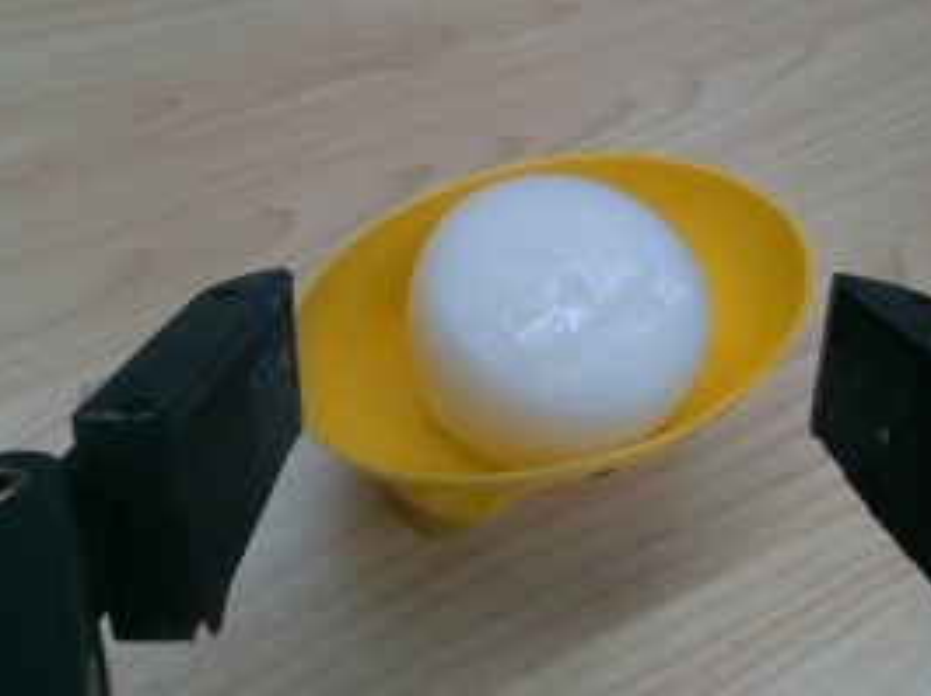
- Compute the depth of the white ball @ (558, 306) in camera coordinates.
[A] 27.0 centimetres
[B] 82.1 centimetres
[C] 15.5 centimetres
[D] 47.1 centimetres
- [C]
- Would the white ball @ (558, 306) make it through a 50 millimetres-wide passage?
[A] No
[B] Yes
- [A]
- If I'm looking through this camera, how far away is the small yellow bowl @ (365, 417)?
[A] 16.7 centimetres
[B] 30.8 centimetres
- [A]
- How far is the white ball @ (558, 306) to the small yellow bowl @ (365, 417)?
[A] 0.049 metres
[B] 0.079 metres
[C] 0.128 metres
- [A]
